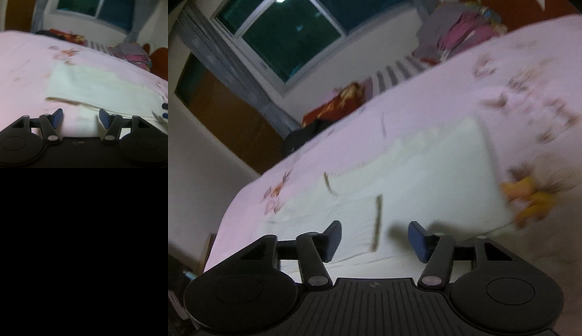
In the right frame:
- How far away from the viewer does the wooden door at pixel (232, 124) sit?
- 1.81 metres
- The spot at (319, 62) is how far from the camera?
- 1.57 metres
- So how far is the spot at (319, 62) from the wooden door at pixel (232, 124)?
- 1.30 metres
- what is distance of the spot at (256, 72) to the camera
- 1.49 metres
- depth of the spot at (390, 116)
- 0.37 metres
